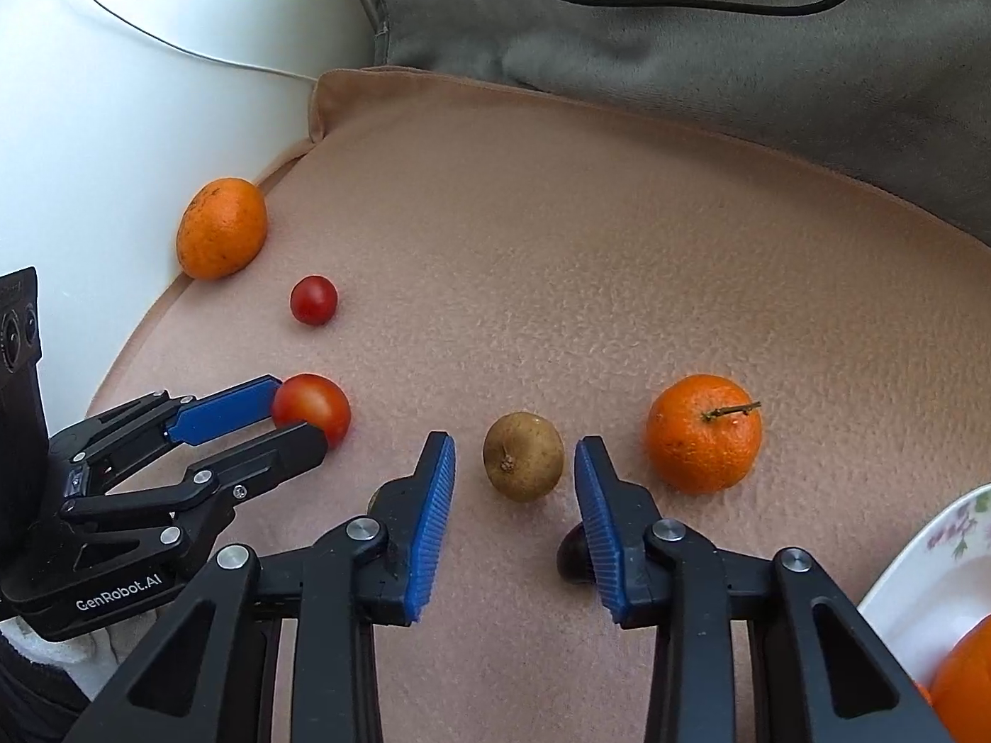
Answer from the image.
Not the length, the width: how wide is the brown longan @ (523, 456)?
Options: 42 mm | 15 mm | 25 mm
25 mm
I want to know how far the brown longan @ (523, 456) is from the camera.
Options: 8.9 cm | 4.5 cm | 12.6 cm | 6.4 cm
12.6 cm
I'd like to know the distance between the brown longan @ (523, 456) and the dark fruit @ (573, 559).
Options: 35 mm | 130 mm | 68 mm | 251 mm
35 mm
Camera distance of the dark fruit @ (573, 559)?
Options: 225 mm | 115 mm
115 mm
